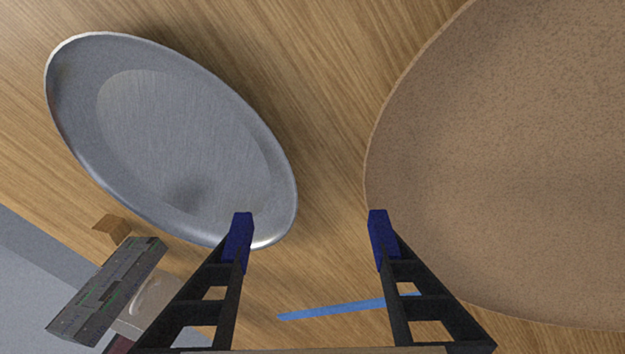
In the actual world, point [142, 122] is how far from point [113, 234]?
0.188 m
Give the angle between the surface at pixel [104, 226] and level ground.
90 deg
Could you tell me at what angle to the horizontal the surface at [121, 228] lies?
90 deg
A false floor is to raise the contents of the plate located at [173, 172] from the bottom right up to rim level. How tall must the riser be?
0.015 m
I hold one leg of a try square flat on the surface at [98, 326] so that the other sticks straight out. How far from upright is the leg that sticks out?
90 deg
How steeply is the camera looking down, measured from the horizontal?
45 deg
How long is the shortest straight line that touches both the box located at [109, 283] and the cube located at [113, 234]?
0.011 m
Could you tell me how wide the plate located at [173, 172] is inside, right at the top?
0.203 m
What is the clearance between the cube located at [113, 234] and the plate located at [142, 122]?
0.072 m
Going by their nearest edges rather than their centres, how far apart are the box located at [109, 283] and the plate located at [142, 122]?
0.066 m
